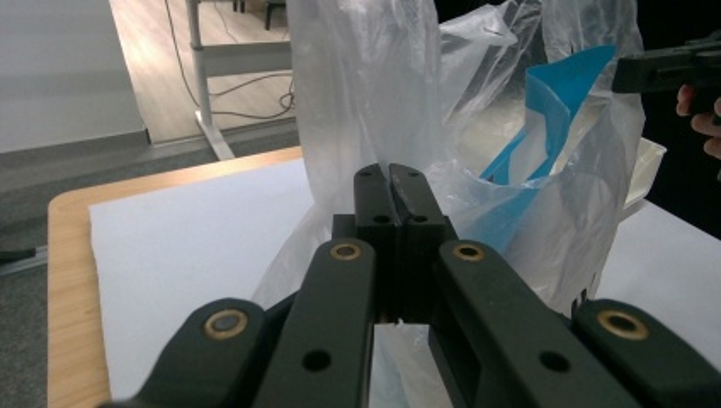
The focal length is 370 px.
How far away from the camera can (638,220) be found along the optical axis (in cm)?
54.5

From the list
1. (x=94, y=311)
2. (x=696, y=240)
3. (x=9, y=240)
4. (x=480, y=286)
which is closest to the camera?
(x=480, y=286)

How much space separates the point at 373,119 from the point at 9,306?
1285 mm

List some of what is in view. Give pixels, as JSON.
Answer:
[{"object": "thin film", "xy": [366, 87]}]

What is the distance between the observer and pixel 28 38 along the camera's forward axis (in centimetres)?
123.0

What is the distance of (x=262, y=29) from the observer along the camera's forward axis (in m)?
2.81

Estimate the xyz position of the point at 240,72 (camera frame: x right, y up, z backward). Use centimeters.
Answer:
(-58.7, 64.6, -179.7)

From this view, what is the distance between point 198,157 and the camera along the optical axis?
1636 millimetres

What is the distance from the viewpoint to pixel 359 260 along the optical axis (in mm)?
75

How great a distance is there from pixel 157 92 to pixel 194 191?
196.3 centimetres

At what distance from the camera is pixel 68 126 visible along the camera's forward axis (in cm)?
144.1

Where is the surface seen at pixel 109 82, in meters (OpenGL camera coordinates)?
(-0.990, 0.481, -1.443)

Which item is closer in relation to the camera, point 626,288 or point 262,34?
point 626,288

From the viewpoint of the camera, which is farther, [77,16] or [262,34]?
[262,34]

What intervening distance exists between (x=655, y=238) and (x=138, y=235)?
0.66 metres

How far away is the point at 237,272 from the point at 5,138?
5.096 feet

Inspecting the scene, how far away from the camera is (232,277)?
1.191 ft

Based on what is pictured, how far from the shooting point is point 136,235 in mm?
390
